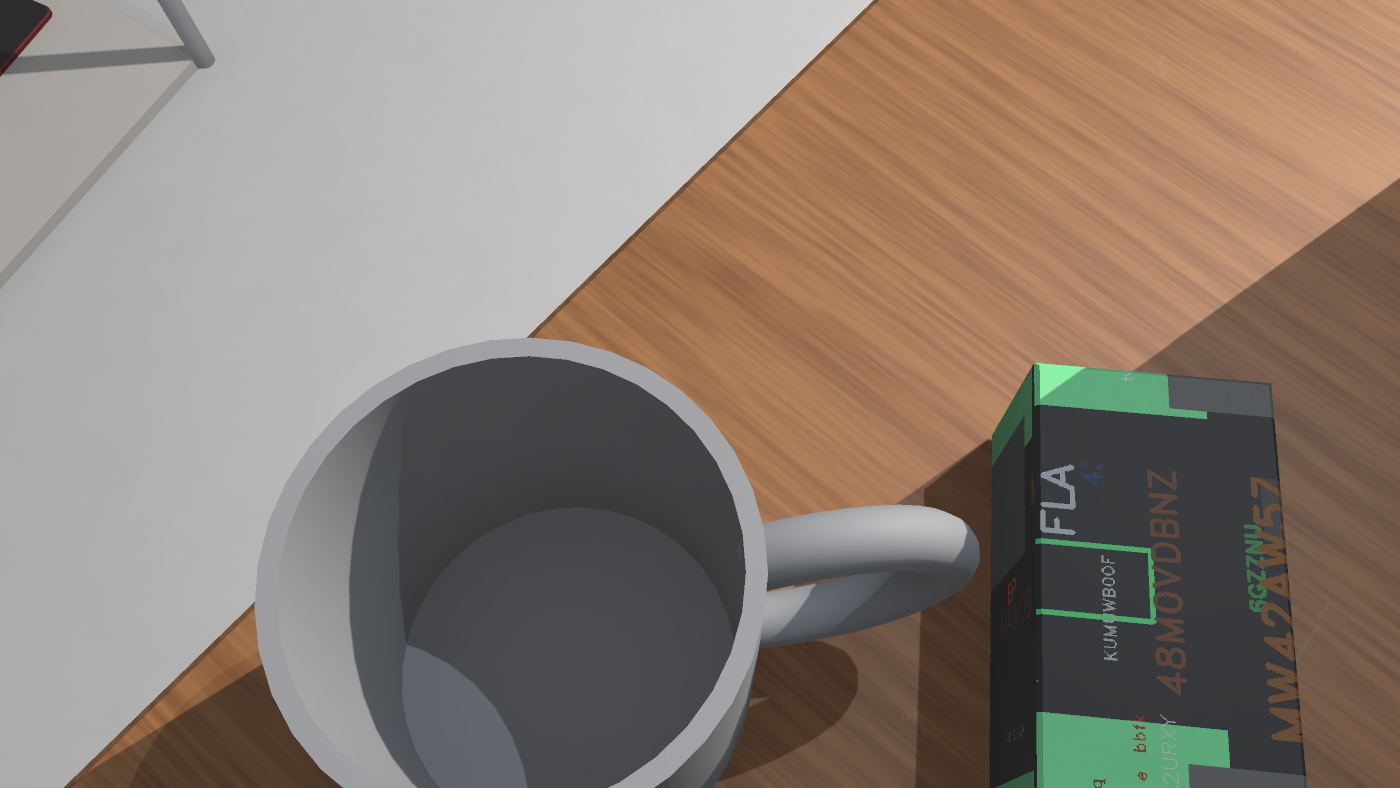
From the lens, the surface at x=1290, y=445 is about 254 mm away.
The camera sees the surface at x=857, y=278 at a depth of 270 mm.
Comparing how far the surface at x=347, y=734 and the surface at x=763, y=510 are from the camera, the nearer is the surface at x=347, y=734.
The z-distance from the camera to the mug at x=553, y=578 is 240 mm.
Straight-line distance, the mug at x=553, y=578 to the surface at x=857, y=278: 93 mm.
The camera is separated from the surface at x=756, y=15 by 1418 mm.
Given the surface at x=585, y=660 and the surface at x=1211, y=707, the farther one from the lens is the surface at x=585, y=660.
